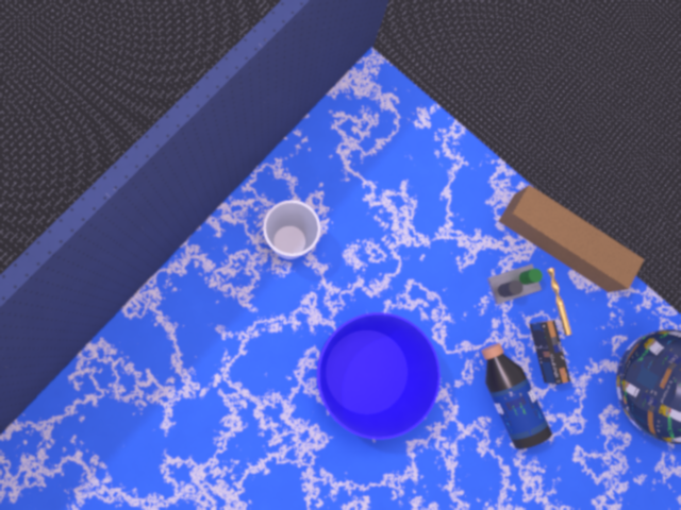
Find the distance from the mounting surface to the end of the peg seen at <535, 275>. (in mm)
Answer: 36 mm
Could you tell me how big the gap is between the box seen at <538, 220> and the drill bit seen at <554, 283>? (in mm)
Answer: 17 mm
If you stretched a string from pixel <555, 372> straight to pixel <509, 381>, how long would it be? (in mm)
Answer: 78 mm
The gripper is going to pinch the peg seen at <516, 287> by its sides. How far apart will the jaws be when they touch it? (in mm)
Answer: 22 mm
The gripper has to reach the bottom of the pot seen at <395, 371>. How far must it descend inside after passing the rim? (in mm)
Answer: 103 mm
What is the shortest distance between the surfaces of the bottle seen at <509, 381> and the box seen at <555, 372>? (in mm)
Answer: 34 mm
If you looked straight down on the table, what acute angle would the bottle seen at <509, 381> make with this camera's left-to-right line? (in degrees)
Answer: 66 deg
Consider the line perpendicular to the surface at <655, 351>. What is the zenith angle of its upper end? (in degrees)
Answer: 36 deg
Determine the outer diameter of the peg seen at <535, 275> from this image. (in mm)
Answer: 22 mm
